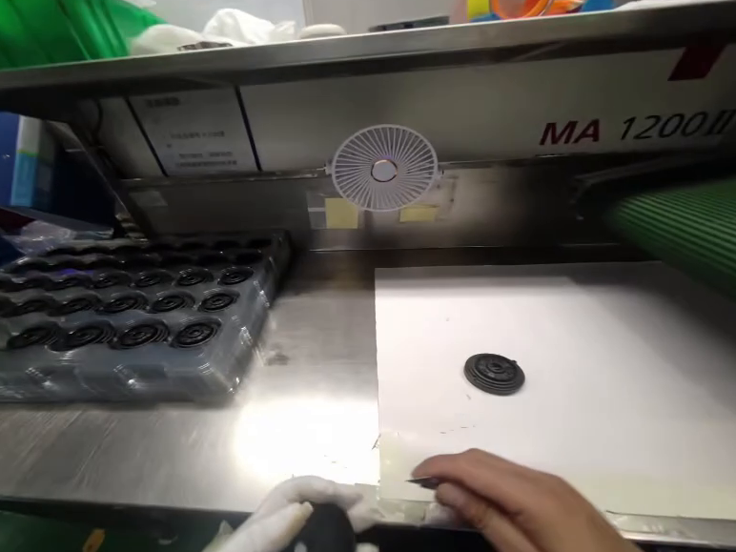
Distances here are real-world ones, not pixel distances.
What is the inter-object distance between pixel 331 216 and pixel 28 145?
0.52 metres

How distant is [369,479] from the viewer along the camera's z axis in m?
0.26

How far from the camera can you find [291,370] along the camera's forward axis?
0.38 metres

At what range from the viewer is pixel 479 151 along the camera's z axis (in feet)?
1.95

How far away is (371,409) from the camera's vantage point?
32.6 cm

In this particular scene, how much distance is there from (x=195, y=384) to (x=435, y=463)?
260mm

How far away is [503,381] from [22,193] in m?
0.81

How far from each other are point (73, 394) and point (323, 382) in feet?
0.98

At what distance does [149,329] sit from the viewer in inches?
14.47

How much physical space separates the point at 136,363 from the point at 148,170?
560mm

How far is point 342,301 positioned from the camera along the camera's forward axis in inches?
20.19

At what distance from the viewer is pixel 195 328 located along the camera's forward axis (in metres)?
0.37

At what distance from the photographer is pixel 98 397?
12.74 inches

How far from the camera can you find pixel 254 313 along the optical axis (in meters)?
0.43

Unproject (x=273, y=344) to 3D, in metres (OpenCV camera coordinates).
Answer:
(-0.138, 0.132, 0.421)

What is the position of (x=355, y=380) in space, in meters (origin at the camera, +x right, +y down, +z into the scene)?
(-0.016, 0.168, 0.363)

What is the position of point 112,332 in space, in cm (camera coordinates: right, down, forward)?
(-33.7, 9.7, 36.3)
